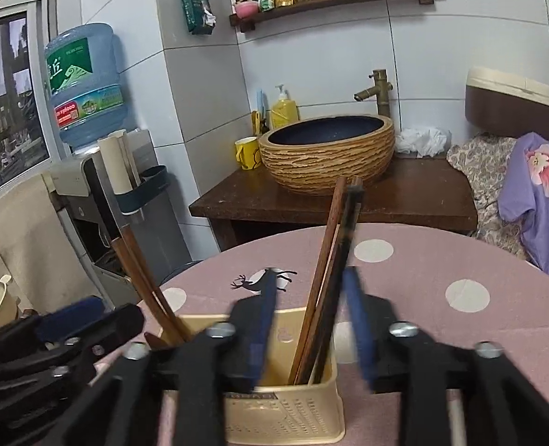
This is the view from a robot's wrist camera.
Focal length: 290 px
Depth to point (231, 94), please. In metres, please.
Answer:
0.997 m
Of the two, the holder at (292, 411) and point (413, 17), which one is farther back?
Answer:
point (413, 17)
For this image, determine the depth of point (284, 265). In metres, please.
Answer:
0.516 m
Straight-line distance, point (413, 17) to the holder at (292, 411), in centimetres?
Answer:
102.8 cm
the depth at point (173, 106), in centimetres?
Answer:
77.9 cm
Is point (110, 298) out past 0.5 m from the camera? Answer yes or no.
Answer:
yes
